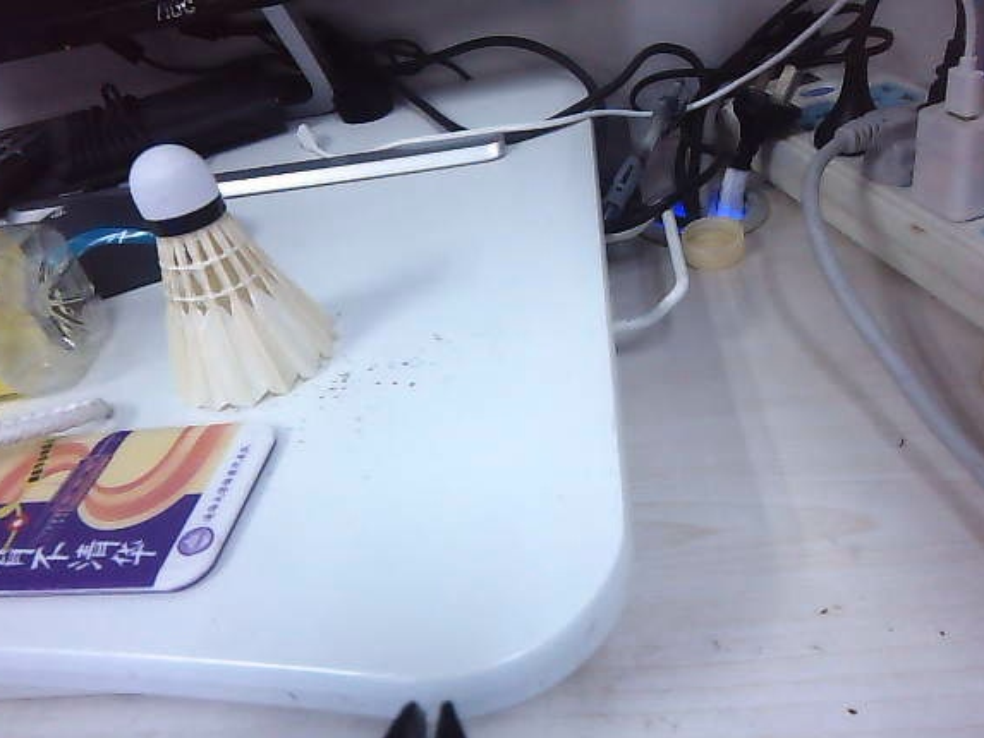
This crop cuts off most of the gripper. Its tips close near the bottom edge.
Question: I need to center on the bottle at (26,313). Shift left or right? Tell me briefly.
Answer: The bottle at (26,313)? left.

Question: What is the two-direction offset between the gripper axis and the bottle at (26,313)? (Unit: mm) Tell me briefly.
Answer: You'd move 176 millimetres to the left and 42 millimetres down.

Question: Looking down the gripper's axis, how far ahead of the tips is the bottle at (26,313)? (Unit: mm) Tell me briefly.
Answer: Around 205 millimetres to go.

